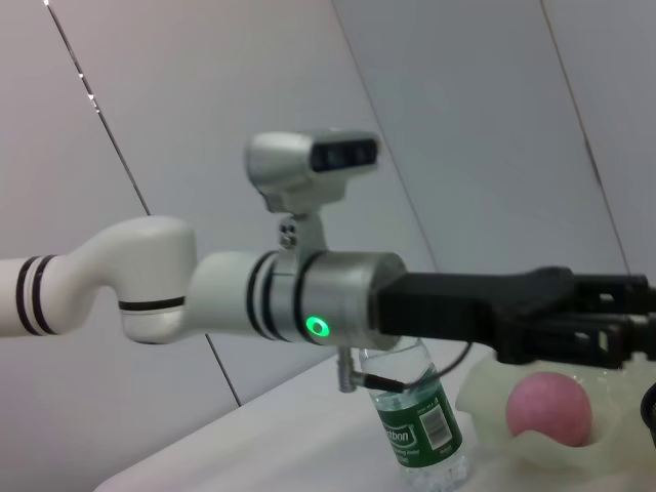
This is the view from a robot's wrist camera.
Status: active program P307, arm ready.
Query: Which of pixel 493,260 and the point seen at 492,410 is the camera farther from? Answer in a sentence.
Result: Seen from the camera, of pixel 493,260 and the point seen at 492,410 the further one is pixel 493,260.
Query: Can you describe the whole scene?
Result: A white and silver robot arm with a black gripper and a camera mounted on top reaches across the view. Behind it, a bottle with a green label and a pale bowl holding a round pink object stand on a white surface. The background is a plain grey wall with panel seams.
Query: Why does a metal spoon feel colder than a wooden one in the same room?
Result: Metal conducts heat away from your hand faster than wood does, so it feels colder even at the same temperature.
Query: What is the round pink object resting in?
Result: It is resting in a pale, translucent bowl with a wavy rim.
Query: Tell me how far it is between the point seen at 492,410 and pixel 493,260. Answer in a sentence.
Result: The actual distance between the point seen at 492,410 and pixel 493,260 is close to 13.9 inches.
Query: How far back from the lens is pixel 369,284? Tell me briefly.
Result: The picture puts pixel 369,284 at a depth of 15.3 inches.
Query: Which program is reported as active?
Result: The active program is P307.
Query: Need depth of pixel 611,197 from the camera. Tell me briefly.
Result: The distance between the lens and pixel 611,197 is 24.2 inches.
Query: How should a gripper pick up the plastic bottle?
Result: Grip it gently around the middle and keep it upright, since thin plastic can crumple if squeezed too hard.
